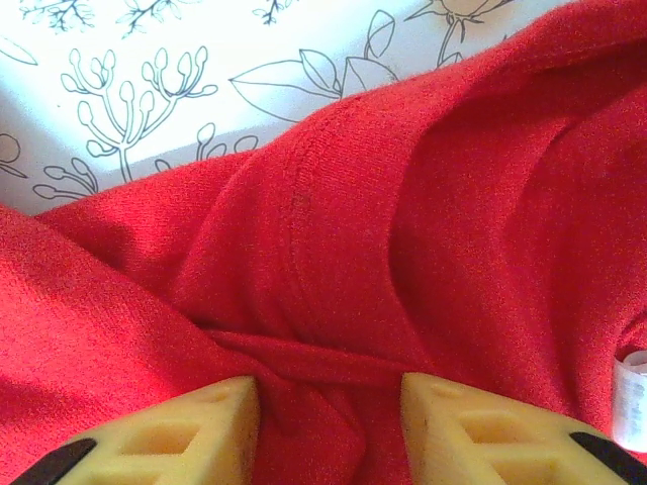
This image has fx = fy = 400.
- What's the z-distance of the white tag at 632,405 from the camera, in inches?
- Approx. 3.4 inches
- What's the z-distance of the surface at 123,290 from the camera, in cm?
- Approx. 8.3 centimetres
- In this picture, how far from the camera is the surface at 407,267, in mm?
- Approx. 88 millimetres
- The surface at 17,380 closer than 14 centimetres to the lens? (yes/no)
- Yes
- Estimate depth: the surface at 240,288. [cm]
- Approx. 8.7 centimetres
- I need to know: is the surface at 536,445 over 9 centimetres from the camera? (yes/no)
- No
